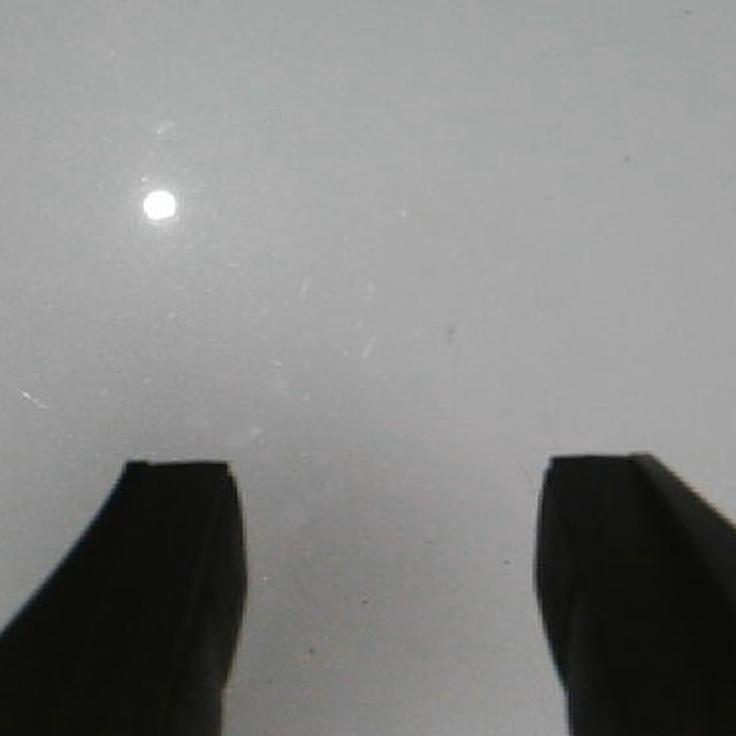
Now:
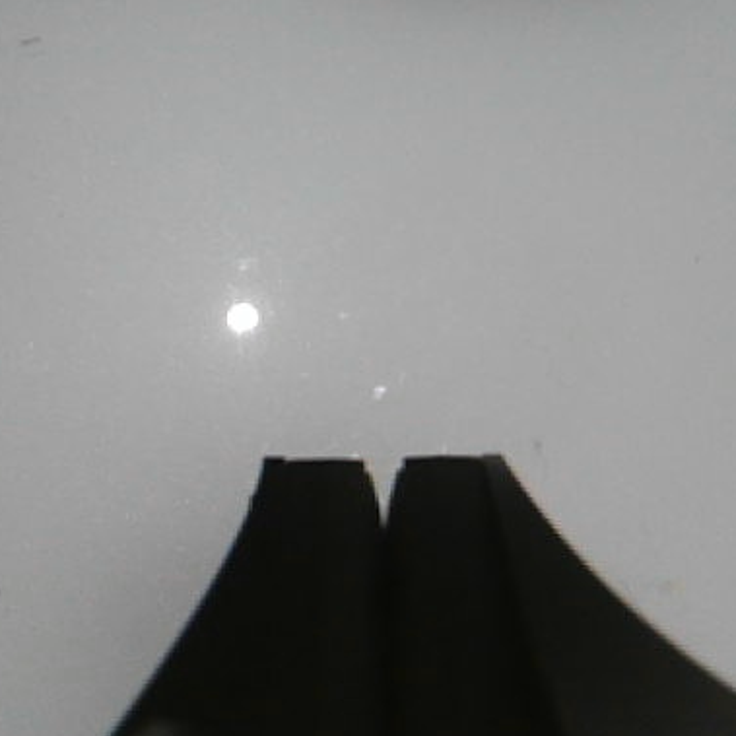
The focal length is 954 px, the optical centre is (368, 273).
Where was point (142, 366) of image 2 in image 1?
[49, 226]
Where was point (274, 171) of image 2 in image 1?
[202, 37]
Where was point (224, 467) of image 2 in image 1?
[130, 335]
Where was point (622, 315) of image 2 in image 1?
[545, 215]
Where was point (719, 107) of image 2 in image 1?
[660, 17]
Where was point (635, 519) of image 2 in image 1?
[539, 412]
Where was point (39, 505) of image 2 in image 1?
out of view
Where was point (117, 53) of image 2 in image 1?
out of view
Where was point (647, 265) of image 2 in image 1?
[575, 167]
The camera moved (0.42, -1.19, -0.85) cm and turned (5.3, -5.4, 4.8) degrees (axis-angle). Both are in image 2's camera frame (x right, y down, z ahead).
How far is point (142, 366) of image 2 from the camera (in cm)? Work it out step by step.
In image 1: (49, 226)
Lens distortion: small
Corrected for the turn = (49, 226) rotated by (-5.3, 5.4, -4.8) degrees = (147, 337)
Shift in y = 337 - 366 = -29 px
Pixels from centre = 337 - 273 = 64 px
Depth = (focal length × move down - pixels from centre × move ahead) / shift = (954 × (-1.19) - 64 × (-0.85)) / (-29) = (-1135.26 - (-54.4)) / (-29) = -1080.86 / (-29) = 37.3 cm
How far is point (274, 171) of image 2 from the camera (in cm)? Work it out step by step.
In image 1: (202, 37)
Lens distortion: small
Corrected for the turn = (202, 37) rotated by (-5.3, 5.4, -4.8) degrees = (281, 142)
Shift in y = 142 - 171 = -29 px
Pixels from centre = 142 - 273 = -131 px
Depth = (focal length × move down - pixels from centre × move ahead) / shift = (954 × (-1.19) - (-131) × (-0.85)) / (-29) = (-1135.26 - 111.35) / (-29) = -1246.61 / (-29) = 43.0 cm
